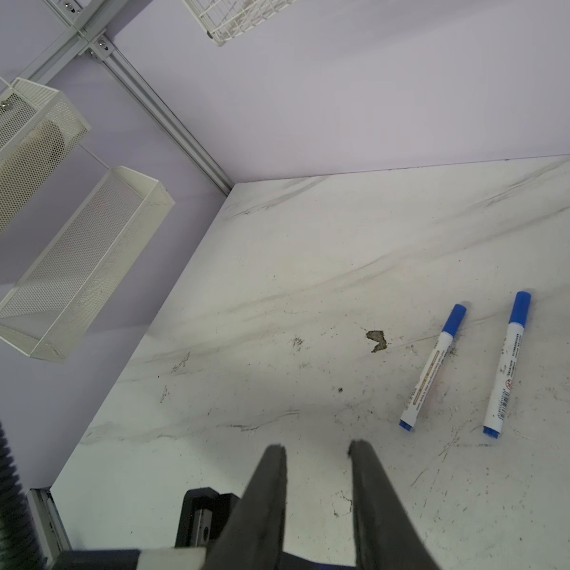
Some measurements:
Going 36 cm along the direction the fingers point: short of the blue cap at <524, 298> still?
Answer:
no
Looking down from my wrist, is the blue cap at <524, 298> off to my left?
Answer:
no
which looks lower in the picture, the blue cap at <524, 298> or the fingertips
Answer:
the fingertips
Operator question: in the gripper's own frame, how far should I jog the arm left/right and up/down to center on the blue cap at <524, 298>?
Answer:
21.5 cm to the right, 7.6 cm down
